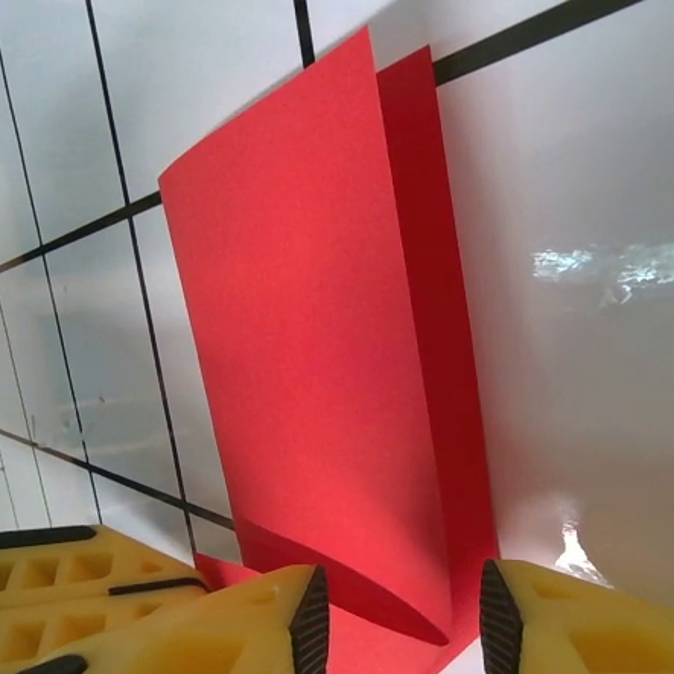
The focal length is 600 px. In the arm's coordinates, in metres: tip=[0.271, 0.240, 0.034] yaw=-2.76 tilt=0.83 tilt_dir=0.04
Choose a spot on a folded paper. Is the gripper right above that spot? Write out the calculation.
Folded paper: pixel (318, 337)
Where the gripper would land: (497, 540)
Error right in the image ≈ -0.045 m
Error up in the image ≈ 0.033 m
Image right, in the arm's axes = (cos(yaw), sin(yaw)) = (cos(-2.76), sin(-2.76)) = (-0.928, -0.372)
Image up, in the arm's axes = (-sin(yaw), cos(yaw)) = (0.372, -0.928)
Move = error right × image right + error up × image up = -0.045 × (-0.928, -0.372) + 0.033 × (0.372, -0.928) = (0.054, -0.014) m
Goal = tip + move = (0.271, 0.240) + (0.054, -0.014) = (0.325, 0.226) m
Distance to move = √(0.054² + (-0.014)²) = 0.056 m
Lined up (within 0.02 m)? 0.056 ≥ 0.02, so no
